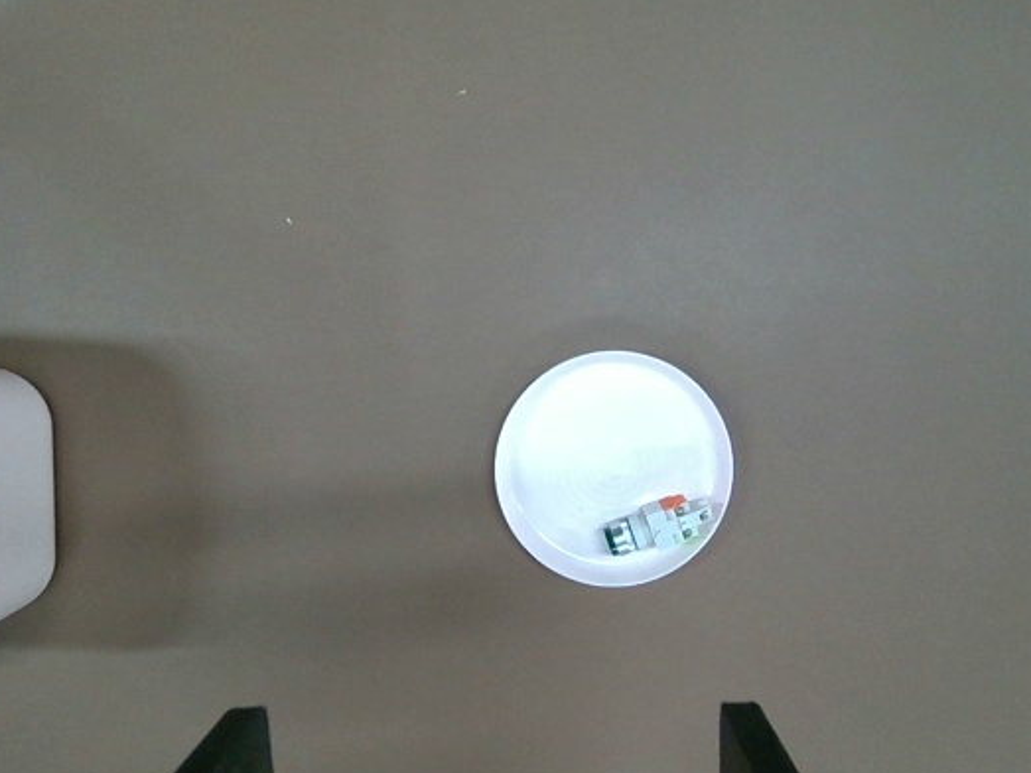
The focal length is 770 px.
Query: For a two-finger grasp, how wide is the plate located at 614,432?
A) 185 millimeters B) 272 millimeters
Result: A
